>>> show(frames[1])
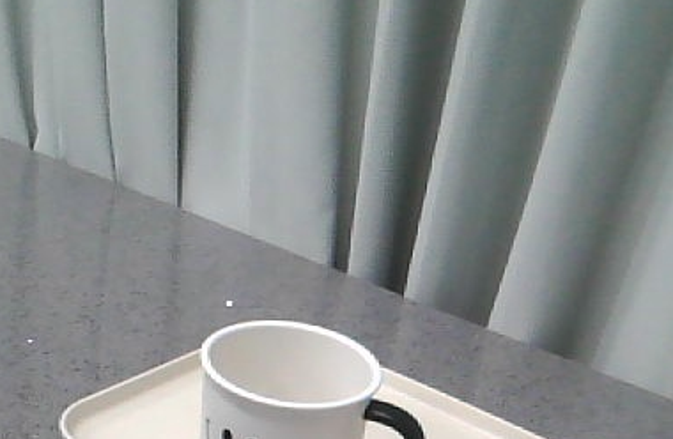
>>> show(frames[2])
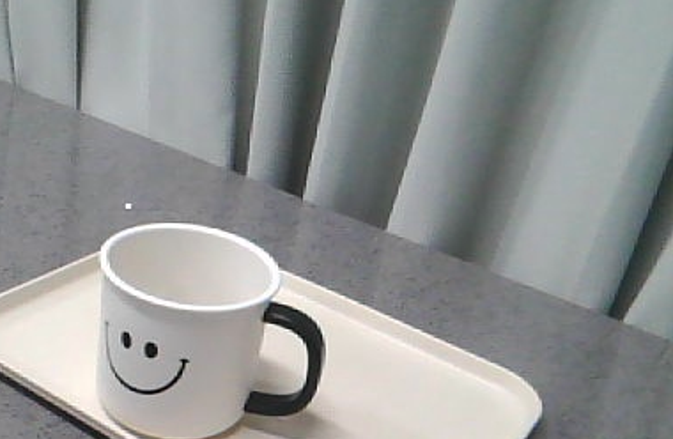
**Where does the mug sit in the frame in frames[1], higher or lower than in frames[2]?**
Lower

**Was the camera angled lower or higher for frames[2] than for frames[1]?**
Lower

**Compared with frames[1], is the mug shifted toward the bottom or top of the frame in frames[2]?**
Top

